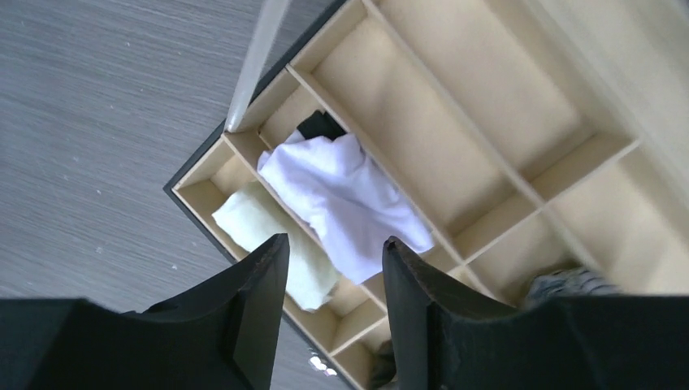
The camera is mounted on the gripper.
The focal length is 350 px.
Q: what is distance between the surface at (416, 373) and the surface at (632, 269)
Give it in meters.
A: 0.248 m
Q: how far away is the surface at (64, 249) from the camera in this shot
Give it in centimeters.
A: 33.5 cm
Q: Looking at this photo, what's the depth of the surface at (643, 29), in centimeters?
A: 16.3 cm
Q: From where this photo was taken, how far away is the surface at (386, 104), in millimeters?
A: 247 mm
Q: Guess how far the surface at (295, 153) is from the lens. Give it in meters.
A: 0.209 m
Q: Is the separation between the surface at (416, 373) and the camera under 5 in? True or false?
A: true
